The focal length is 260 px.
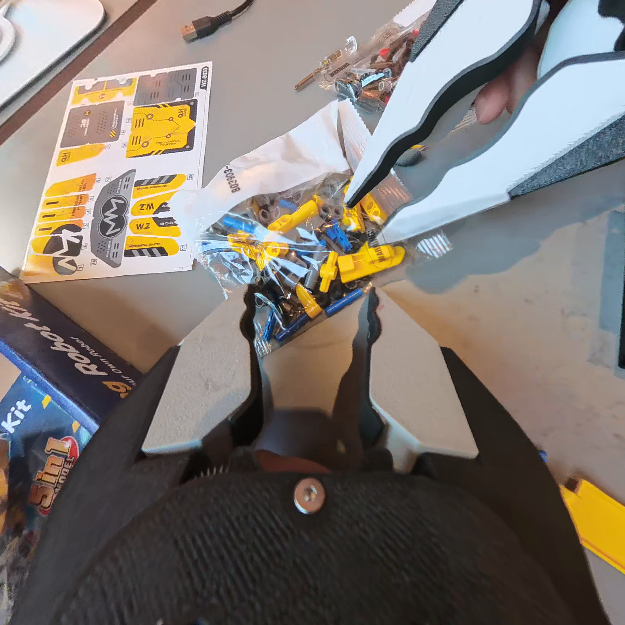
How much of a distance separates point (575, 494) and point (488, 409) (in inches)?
3.53

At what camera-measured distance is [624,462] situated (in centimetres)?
12.1

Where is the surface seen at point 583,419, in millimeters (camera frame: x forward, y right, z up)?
(127, 132, -52)

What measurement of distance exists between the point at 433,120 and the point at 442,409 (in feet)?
0.408

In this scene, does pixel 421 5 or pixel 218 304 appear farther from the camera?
pixel 421 5

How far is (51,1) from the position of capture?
10.30 inches

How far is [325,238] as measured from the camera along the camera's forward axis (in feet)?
0.498

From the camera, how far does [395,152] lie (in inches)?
5.02

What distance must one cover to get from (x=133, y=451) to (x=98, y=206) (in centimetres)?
20.7

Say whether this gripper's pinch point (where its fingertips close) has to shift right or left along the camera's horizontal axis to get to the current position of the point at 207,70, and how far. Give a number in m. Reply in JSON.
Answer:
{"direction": "left", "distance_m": 0.087}

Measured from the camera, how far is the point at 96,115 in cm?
21.8

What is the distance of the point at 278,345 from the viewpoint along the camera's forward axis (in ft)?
0.501

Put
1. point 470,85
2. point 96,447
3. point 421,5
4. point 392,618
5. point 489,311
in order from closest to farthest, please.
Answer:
point 392,618
point 96,447
point 470,85
point 489,311
point 421,5

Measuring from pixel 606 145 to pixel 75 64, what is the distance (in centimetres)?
38.8

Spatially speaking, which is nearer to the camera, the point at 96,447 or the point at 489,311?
the point at 96,447

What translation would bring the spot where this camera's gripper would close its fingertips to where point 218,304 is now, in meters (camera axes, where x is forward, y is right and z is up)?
(0.011, -0.059, -0.010)

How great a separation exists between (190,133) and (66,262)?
0.131 m

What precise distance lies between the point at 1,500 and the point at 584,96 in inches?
10.82

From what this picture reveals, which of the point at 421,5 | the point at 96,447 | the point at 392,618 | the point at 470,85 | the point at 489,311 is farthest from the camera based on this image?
the point at 421,5

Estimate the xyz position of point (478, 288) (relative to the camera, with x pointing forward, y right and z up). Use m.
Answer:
(0.149, 0.094, 0.014)

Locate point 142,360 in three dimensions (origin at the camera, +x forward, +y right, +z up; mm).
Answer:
(159, -103, -29)

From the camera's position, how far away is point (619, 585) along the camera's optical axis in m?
0.110

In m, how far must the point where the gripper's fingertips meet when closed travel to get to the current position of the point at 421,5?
0.254

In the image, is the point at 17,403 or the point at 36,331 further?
the point at 17,403

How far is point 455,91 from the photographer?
11.0 cm

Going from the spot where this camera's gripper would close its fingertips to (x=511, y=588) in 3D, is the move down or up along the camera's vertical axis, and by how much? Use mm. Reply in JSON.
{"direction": "down", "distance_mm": 57}

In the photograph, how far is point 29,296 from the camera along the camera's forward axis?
0.161 metres
